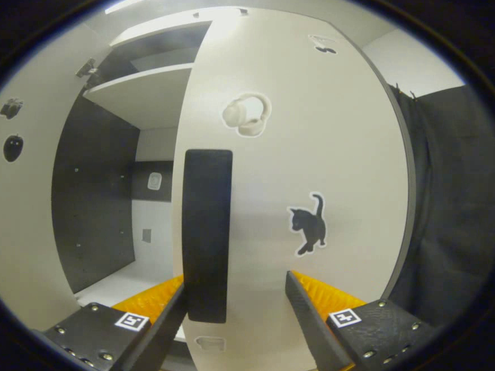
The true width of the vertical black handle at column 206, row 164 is 3cm.
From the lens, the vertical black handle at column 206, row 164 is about 11cm away.
